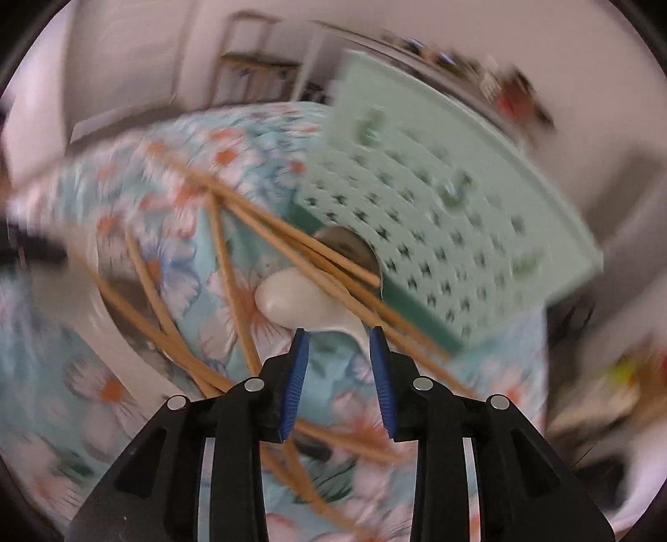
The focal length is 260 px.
[INFO] which farther the utensil basket at column 450, row 209 vs the spot at column 312, row 298: The spot at column 312, row 298.
[INFO] farthest of the spot at column 196, row 256 and the spot at column 433, row 162: The spot at column 196, row 256.
[INFO] depth reading for the small white spoon at column 304, row 302: 5.3 inches.
[INFO] estimated depth of the spot at column 251, row 328: 4.9 inches.
[INFO] closer to viewer the spot at column 319, row 124 vs the spot at column 363, row 269: The spot at column 363, row 269.
